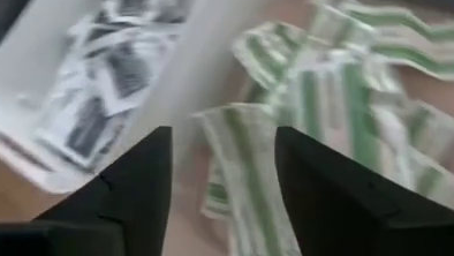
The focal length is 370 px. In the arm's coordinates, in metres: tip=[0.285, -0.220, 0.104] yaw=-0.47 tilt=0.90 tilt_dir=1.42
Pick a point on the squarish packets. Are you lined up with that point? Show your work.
Squarish packets: at (100, 88)
Going straight down, the gripper lands at: (288, 197)
Offset right in the picture ≈ -0.101 m
Offset up in the picture ≈ 0.064 m
Picture right, in the arm's axes = (cos(yaw), sin(yaw)) = (cos(-0.47), sin(-0.47)) = (0.892, -0.453)
Picture up, in the arm's axes = (-sin(yaw), cos(yaw)) = (0.453, 0.892)
Move = offset right × picture right + offset up × picture up = -0.101 × (0.892, -0.453) + 0.064 × (0.453, 0.892) = (-0.061, 0.103) m
Target = tip + move = (0.285, -0.220) + (-0.061, 0.103) = (0.224, -0.117) m
Distance to move = √((-0.061)² + 0.103²) = 0.120 m
Lined up (within 0.02 m)? 0.120 ≥ 0.02, so no
